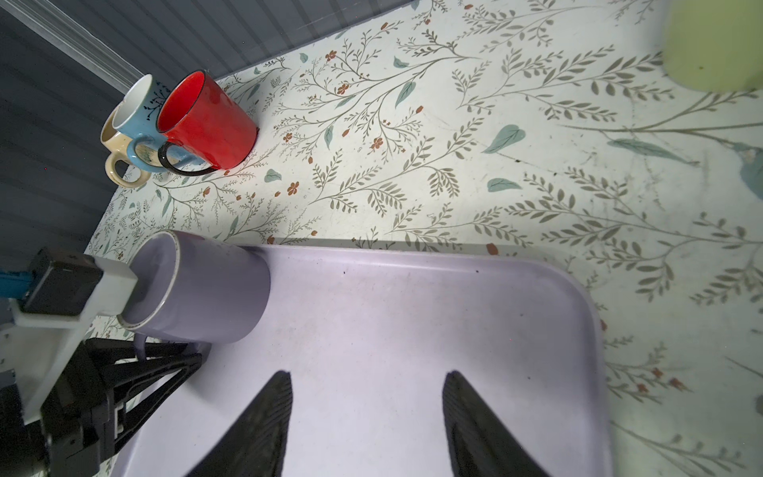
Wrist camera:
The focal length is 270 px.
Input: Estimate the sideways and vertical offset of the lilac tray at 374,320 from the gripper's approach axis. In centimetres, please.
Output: 0.7 cm right; 6.1 cm down
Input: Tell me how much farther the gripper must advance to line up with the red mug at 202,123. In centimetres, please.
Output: 27.9 cm
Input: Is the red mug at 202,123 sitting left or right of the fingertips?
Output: left
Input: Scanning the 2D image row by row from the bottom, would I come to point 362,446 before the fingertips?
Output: yes
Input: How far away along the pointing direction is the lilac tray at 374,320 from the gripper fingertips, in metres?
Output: 0.093 m
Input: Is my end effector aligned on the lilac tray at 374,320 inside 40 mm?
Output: no
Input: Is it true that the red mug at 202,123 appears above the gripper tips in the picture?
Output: yes
